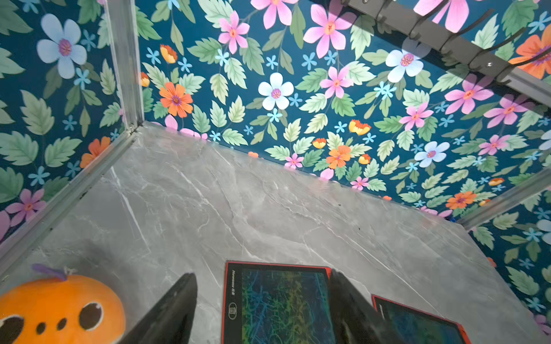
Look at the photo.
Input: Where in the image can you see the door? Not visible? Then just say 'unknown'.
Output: unknown
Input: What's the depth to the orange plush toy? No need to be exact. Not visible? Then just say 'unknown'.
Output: 177 millimeters
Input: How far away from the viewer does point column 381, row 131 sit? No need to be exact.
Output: 532 millimeters
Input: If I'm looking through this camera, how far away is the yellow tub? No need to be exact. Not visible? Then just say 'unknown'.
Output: unknown
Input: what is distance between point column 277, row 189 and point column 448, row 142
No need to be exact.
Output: 502 millimeters
